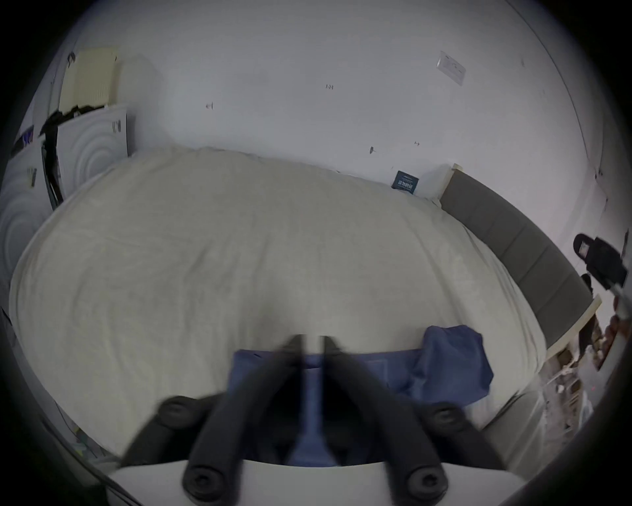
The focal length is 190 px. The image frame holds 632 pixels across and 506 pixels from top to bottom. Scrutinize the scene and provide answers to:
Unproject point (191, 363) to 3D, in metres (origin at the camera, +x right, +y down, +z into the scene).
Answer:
(-0.154, 0.134, 0.171)

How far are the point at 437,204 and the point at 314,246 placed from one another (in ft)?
3.591

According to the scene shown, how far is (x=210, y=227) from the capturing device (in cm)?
35.8

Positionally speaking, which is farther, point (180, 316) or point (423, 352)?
point (423, 352)

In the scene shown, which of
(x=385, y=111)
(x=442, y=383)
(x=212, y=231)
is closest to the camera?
(x=442, y=383)

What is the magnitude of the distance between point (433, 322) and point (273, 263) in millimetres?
343

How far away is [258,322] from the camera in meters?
0.244

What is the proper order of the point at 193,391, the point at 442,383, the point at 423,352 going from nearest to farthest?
the point at 193,391, the point at 442,383, the point at 423,352

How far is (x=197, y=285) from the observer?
25.5 centimetres

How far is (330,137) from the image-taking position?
91.8 cm

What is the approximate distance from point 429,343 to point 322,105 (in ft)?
3.602

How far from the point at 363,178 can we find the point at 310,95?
23.29 inches

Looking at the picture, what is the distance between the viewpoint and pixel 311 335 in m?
0.251

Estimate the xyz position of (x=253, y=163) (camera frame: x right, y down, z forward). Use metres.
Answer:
(-0.279, -0.404, 0.746)

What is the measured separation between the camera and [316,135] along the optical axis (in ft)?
2.980

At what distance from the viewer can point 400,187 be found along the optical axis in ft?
3.695

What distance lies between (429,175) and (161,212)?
1.428 meters

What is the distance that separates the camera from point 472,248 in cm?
66.5

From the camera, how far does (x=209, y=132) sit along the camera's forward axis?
82.4cm

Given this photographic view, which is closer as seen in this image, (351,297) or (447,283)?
(351,297)

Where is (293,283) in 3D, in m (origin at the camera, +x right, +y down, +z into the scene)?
(-0.039, 0.050, 0.313)

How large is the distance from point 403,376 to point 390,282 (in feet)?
0.672

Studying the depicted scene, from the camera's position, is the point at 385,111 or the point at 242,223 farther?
the point at 385,111
